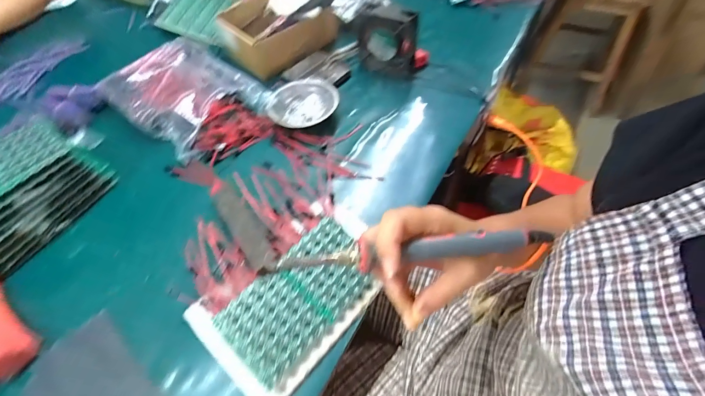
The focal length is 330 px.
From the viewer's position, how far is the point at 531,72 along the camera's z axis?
1.582 metres

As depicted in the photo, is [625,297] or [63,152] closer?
[625,297]

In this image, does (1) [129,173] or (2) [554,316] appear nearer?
(2) [554,316]

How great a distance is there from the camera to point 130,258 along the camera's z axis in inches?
19.10

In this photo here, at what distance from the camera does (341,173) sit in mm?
555

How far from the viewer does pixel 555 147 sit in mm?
1096

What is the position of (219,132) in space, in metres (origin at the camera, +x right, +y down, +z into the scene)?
(-0.242, -0.120, 0.604)

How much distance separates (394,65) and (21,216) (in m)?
0.667

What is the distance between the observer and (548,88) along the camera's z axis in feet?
5.507

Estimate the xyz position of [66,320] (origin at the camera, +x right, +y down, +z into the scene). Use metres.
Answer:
(-0.375, 0.161, 0.434)

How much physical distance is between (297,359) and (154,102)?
0.523m

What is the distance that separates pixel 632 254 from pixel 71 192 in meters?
0.686

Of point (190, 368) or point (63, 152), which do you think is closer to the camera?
point (190, 368)

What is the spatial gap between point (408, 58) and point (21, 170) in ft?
2.214

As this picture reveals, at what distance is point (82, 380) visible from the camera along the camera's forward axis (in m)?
0.396

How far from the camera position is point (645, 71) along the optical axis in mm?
1502

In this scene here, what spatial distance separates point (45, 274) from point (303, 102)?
1.599 ft

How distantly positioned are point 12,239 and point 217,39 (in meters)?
0.576

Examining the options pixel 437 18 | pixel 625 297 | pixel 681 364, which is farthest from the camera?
pixel 437 18

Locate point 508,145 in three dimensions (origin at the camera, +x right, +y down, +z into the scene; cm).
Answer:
(46.3, -15.5, 98.4)

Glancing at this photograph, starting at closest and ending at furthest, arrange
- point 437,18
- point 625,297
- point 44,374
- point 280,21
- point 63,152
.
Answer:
1. point 625,297
2. point 44,374
3. point 63,152
4. point 280,21
5. point 437,18

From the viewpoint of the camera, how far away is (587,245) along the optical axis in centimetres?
25.4

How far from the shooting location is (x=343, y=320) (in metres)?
0.416
